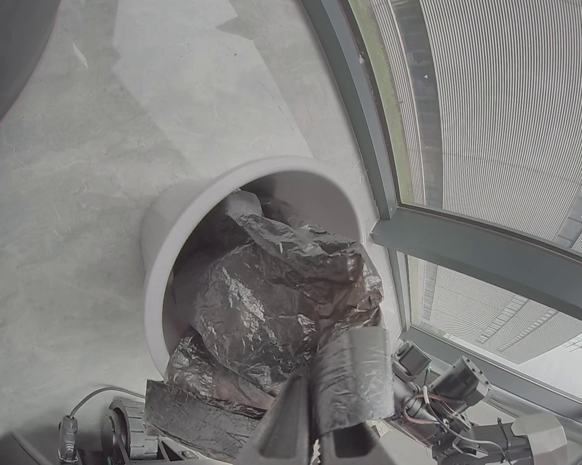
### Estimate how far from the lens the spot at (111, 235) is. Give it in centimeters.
About 26.2 centimeters from the camera.

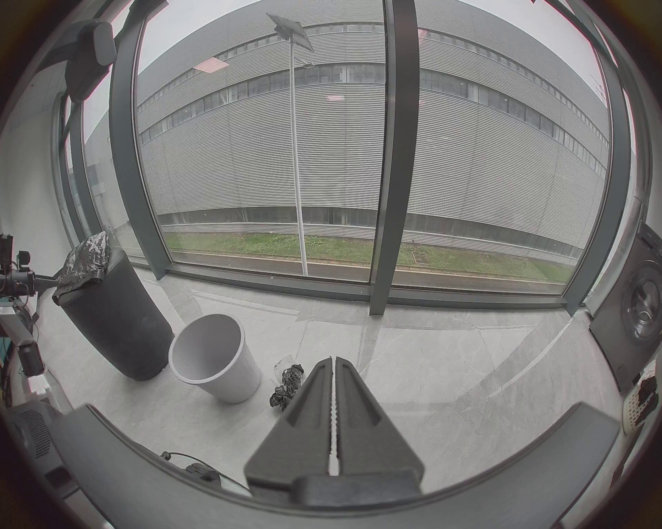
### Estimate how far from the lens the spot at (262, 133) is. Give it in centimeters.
About 58.3 centimeters from the camera.

